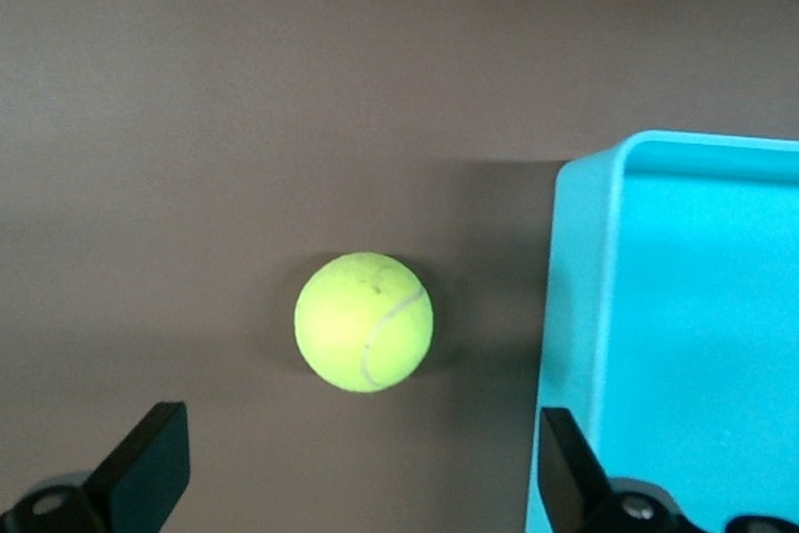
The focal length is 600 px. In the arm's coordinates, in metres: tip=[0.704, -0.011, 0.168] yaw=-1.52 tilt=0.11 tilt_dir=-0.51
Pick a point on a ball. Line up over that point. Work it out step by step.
Ball: at (365, 322)
Going straight down, the gripper lands at: (367, 335)
Gap right in the picture ≈ -0.001 m
Gap up in the picture ≈ 0.006 m
Picture right, in the arm's axes = (cos(yaw), sin(yaw)) = (cos(-1.52), sin(-1.52)) = (0.051, -0.999)
Picture up, in the arm's axes = (-sin(yaw), cos(yaw)) = (0.999, 0.051)
Move = gap right × picture right + gap up × picture up = -0.001 × (0.051, -0.999) + 0.006 × (0.999, 0.051) = (0.006, 0.001) m
Goal = tip + move = (0.704, -0.011) + (0.006, 0.001) = (0.710, -0.010) m
Distance to move = √(0.006² + 0.001²) = 0.006 m
Lined up before the move (within 0.02 m)? 0.006 < 0.02, so yes
